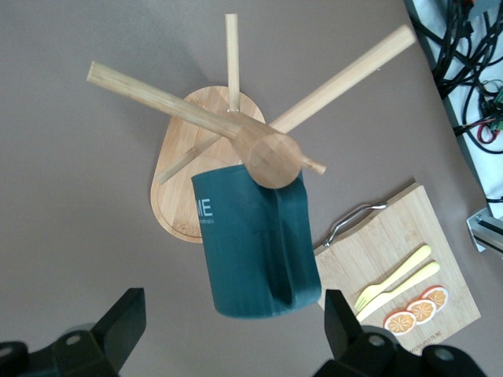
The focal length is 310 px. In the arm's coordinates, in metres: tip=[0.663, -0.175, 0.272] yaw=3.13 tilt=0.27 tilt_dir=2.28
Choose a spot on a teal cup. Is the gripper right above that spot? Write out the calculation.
Teal cup: at (255, 231)
Spot straight below the gripper: (229, 280)
Offset right in the image ≈ 0.017 m
Offset up in the image ≈ 0.032 m
Image right, in the arm's axes = (cos(yaw), sin(yaw)) = (cos(3.13), sin(3.13)) = (-1.000, 0.012)
Image up, in the arm's axes = (-sin(yaw), cos(yaw)) = (-0.012, -1.000)
Move = offset right × image right + offset up × image up = 0.017 × (-1.000, 0.012) + 0.032 × (-0.012, -1.000) = (-0.017, -0.032) m
Goal = tip + move = (0.663, -0.175) + (-0.017, -0.032) = (0.646, -0.207) m
Length of the move = √((-0.017)² + (-0.032)²) = 0.036 m
Lined up (within 0.02 m)? 0.036 ≥ 0.02, so no
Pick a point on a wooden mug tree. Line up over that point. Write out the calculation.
Wooden mug tree: at (203, 111)
Spot straight below the gripper: (229, 280)
Offset right in the image ≈ -0.009 m
Offset up in the image ≈ 0.101 m
Image right, in the arm's axes = (cos(yaw), sin(yaw)) = (cos(3.13), sin(3.13)) = (-1.000, 0.012)
Image up, in the arm's axes = (-sin(yaw), cos(yaw)) = (-0.012, -1.000)
Move = offset right × image right + offset up × image up = -0.009 × (-1.000, 0.012) + 0.101 × (-0.012, -1.000) = (0.008, -0.101) m
Goal = tip + move = (0.663, -0.175) + (0.008, -0.101) = (0.671, -0.276) m
Length of the move = √(0.008² + (-0.101)²) = 0.101 m
Already lined up (within 0.02 m)? 0.101 ≥ 0.02, so no
